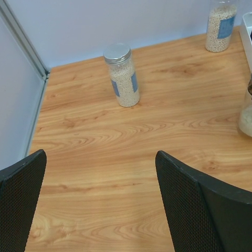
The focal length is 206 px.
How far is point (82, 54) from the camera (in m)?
0.707
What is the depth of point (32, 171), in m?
0.120
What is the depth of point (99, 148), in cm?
47.5
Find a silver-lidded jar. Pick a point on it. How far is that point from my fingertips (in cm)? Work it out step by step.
Where the fingertips would meet: pixel (100, 155), depth ~ 14.9 cm
Silver-lidded jar: pixel (122, 76), depth ~ 44.7 cm
Ahead = object depth - fingertip depth = 44.7 - 14.9 = 29.8 cm
Right of the fingertips ~ 4.5 cm
Down from the fingertips ~ -13.2 cm
Total distance = sqrt(ahead**2 + right**2 + down**2) = sqrt(29.8**2 + 4.5**2 + (-13.2)**2) = 32.9 cm
